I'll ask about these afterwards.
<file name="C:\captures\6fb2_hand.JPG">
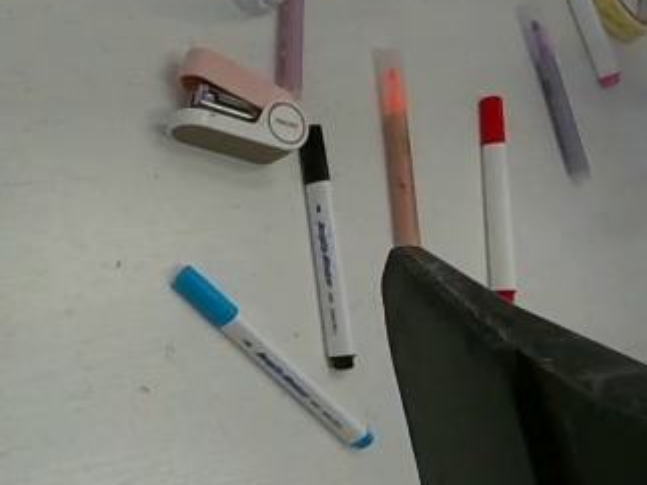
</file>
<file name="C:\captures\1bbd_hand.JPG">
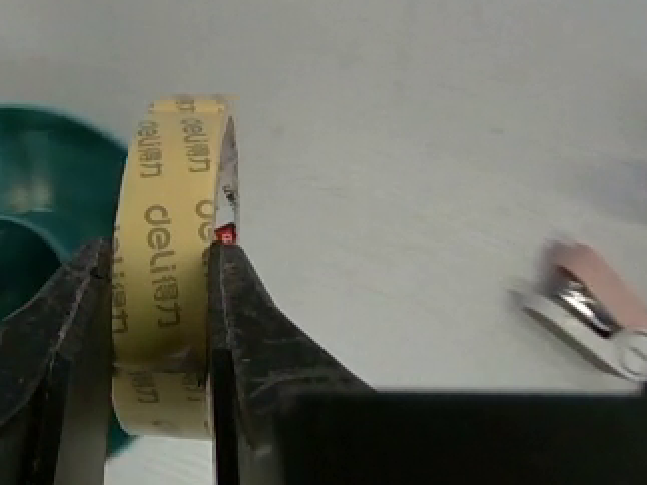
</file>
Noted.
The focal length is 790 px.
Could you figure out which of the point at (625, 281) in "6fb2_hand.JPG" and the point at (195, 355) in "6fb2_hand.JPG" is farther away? the point at (625, 281) in "6fb2_hand.JPG"
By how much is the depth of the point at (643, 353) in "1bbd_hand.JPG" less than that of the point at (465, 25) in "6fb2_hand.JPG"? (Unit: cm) 8.6cm
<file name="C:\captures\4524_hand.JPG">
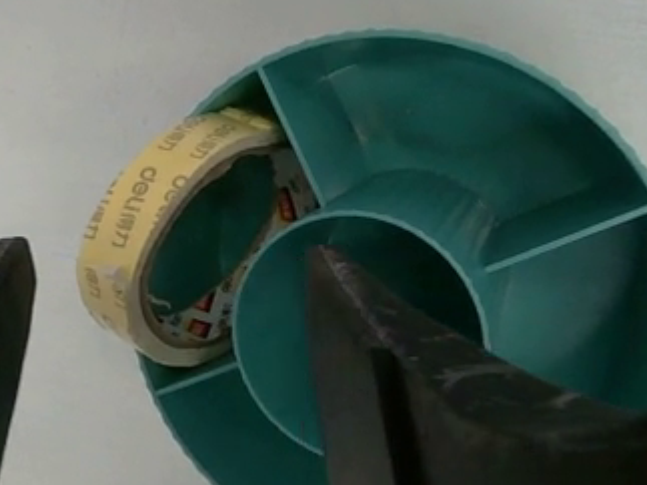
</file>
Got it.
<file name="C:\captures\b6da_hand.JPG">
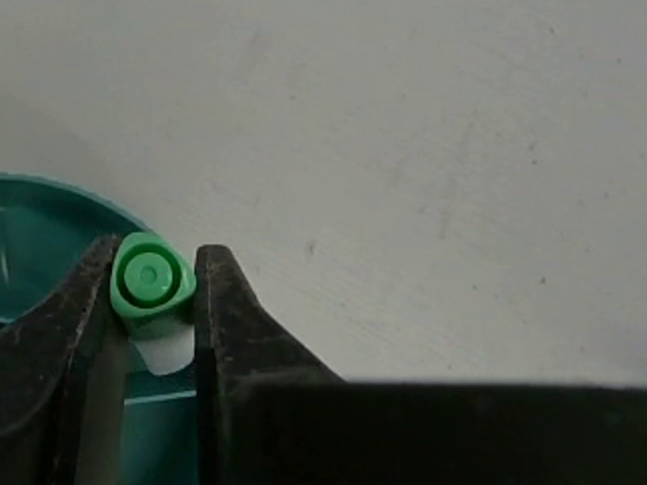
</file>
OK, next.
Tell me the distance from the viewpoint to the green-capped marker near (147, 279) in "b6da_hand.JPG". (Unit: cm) ~12.1cm
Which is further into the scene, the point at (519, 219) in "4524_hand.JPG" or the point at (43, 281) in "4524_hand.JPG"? the point at (43, 281) in "4524_hand.JPG"
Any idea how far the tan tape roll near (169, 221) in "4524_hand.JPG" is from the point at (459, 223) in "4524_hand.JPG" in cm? ~7.3cm
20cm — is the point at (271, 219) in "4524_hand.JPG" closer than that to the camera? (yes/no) no
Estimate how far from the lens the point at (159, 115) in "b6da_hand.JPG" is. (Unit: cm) ~34.2cm
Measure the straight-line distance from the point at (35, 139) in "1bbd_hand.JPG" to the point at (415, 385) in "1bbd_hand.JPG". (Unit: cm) ~22.7cm
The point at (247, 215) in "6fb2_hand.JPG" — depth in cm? ~38.2cm
